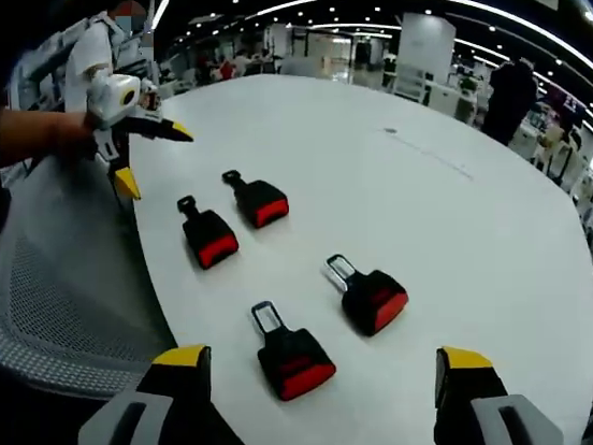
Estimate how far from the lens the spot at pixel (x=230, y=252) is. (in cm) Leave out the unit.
25.6
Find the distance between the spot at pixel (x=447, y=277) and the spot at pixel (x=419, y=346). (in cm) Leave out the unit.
10.7
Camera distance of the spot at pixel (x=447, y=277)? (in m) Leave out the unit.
0.238
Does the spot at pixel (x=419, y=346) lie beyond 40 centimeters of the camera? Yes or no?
No.
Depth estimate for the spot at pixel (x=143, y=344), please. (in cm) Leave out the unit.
17.3
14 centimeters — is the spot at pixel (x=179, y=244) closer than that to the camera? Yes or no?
No.
